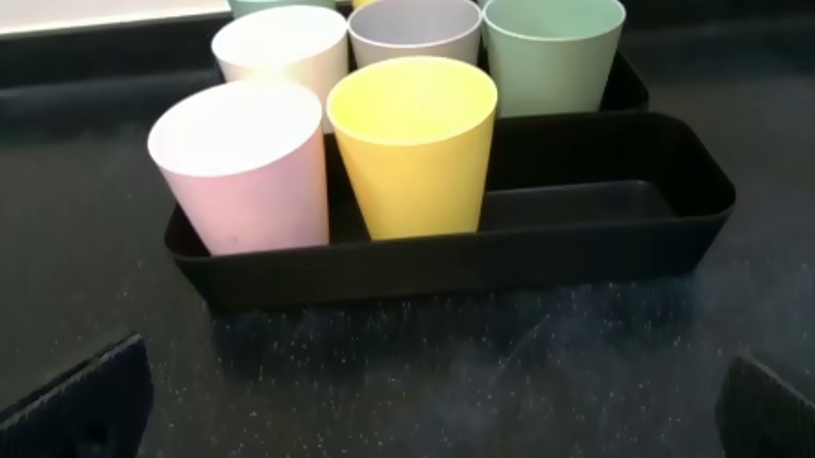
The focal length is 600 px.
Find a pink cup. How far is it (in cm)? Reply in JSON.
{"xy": [237, 152], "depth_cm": 27.8}
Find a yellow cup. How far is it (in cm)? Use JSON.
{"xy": [409, 108], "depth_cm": 29.3}
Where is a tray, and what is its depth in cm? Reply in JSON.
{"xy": [610, 192], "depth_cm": 33.0}
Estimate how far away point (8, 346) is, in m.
0.29
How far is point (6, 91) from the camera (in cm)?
48.5
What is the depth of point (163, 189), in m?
0.37
